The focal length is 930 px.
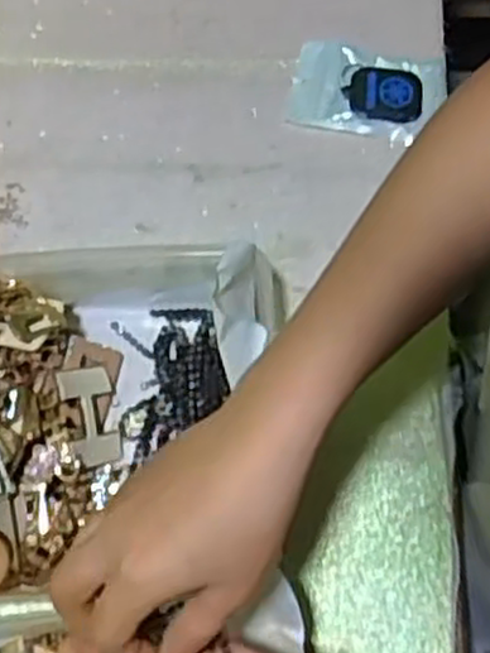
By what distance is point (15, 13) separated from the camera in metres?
0.66

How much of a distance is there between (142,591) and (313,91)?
0.38 meters

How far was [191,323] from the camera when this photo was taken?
58.8 cm

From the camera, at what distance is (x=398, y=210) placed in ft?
1.26

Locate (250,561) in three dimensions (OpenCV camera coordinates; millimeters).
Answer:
(2, 91, 369)

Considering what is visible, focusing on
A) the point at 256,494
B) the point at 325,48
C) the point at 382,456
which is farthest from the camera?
the point at 325,48

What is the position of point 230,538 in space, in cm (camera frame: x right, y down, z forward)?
(-0.6, 8.1, 36.2)

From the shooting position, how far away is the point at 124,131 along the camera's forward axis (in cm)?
63.1

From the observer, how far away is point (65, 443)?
1.792 ft

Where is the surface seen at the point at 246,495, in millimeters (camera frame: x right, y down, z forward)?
(1, 65, 363)

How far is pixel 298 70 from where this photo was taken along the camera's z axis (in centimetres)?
63.3

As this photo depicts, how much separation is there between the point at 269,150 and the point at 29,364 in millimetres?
214

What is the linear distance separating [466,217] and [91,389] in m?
0.27

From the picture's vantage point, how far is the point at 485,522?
0.53m

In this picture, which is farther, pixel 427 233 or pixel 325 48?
pixel 325 48

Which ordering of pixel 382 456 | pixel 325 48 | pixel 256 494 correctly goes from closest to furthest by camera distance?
pixel 256 494 → pixel 382 456 → pixel 325 48

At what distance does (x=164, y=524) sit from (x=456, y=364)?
0.888ft

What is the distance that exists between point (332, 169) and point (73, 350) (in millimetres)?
208

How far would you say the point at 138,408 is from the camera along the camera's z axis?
1.880 feet

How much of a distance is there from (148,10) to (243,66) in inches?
3.29

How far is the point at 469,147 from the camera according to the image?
383 millimetres

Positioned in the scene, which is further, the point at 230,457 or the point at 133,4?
the point at 133,4
